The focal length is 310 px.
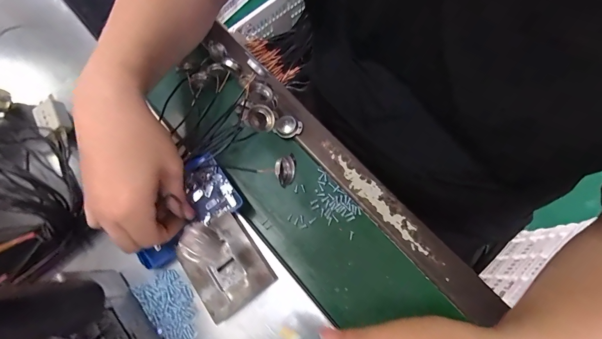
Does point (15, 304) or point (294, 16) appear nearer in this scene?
point (15, 304)

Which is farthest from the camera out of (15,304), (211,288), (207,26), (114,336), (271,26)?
(271,26)

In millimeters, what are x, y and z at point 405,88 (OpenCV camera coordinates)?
(107, -83, 316)

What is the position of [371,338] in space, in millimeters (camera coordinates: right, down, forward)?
(46, 112, 204)

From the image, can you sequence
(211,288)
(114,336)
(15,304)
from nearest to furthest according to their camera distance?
(15,304) → (114,336) → (211,288)

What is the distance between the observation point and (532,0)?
20.5cm

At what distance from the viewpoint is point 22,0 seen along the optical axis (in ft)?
1.49

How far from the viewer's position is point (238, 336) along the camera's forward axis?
11.55 inches

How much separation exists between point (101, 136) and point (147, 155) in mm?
34

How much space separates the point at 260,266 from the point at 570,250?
29.6cm

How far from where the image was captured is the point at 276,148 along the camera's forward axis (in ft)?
1.23

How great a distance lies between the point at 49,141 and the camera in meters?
0.34

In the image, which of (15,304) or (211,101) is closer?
(15,304)

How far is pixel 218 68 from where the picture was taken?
1.248 ft

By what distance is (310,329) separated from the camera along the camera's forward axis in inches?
11.44

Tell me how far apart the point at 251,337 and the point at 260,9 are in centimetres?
99.2

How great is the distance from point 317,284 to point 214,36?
31.7 cm

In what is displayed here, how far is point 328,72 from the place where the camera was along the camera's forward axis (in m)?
0.37

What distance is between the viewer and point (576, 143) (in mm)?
235

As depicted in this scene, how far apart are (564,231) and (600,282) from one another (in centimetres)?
71.7

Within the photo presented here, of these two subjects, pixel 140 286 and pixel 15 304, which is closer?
pixel 15 304

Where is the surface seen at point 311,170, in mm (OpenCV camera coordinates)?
(12, 1, 367)

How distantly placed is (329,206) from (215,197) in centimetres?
12.4
